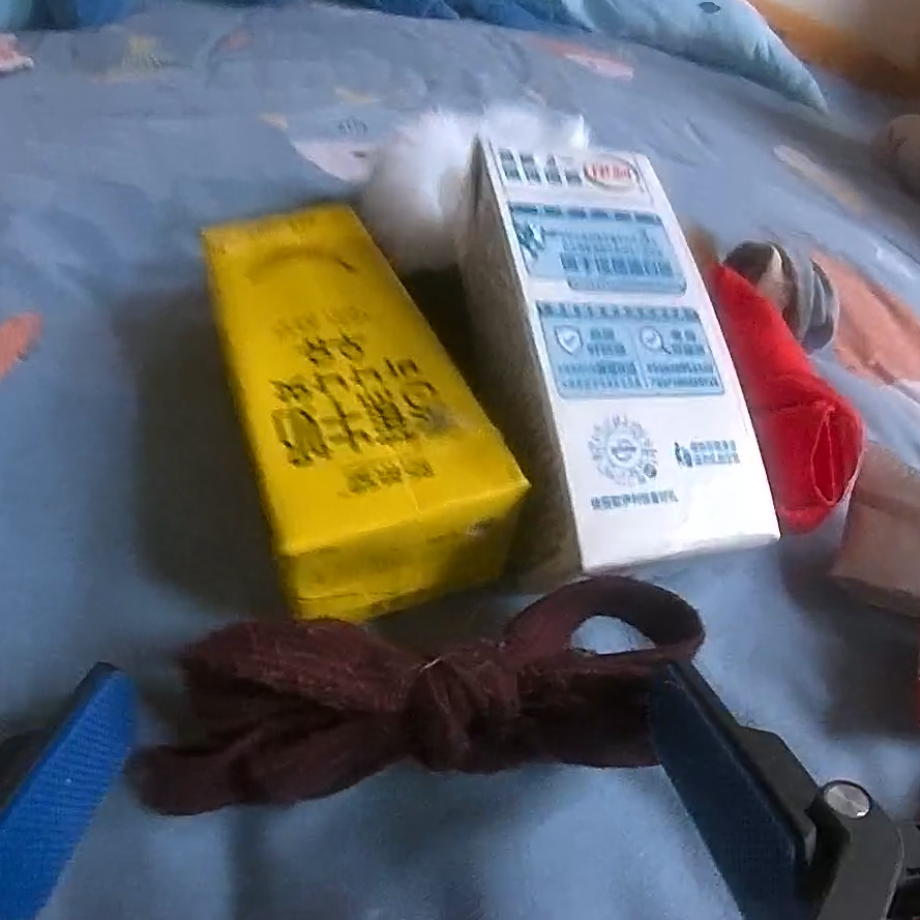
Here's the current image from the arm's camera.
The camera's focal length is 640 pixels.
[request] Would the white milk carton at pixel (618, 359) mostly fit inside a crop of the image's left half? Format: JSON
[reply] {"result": "no"}
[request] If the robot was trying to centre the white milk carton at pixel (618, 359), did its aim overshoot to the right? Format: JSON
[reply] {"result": "no"}
